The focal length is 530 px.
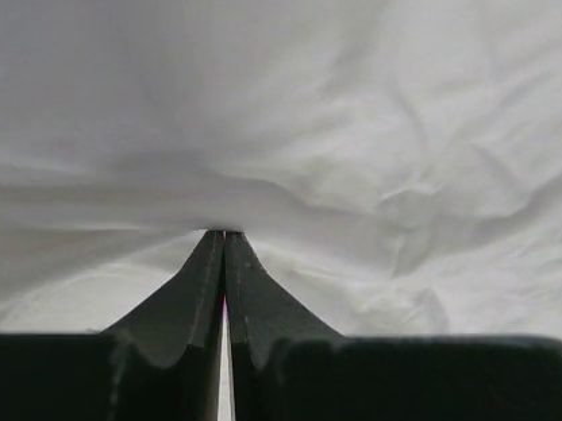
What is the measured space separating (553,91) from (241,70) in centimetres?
8.5

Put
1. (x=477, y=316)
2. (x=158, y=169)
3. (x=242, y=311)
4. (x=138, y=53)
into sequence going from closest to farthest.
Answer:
(x=242, y=311) → (x=138, y=53) → (x=158, y=169) → (x=477, y=316)

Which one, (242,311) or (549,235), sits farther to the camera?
(549,235)

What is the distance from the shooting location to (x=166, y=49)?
11.5 centimetres

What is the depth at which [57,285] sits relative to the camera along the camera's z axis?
0.172m

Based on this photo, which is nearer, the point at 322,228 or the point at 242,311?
the point at 242,311

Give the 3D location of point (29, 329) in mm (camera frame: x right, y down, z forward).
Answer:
(-90, 43, 183)

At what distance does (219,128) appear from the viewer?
0.449ft

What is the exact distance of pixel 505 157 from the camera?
16.7cm

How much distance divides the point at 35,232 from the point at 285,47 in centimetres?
9.2

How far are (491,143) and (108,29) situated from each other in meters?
0.112

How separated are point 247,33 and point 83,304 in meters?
0.114

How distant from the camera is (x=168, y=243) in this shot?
168mm

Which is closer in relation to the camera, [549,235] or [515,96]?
[515,96]

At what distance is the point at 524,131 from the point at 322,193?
60 mm

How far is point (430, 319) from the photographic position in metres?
0.239

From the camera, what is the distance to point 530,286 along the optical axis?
0.791 feet

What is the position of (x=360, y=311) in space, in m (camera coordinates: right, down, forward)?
(0.031, 0.040, 0.219)

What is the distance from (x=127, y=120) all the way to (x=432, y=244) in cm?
11.8

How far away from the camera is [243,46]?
0.120 m

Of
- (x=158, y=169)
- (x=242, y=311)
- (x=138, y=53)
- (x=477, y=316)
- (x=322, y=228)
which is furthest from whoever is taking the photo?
(x=477, y=316)

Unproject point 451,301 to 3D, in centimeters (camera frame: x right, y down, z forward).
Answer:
(7.1, 3.8, 23.4)

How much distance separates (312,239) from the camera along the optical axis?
7.12 inches
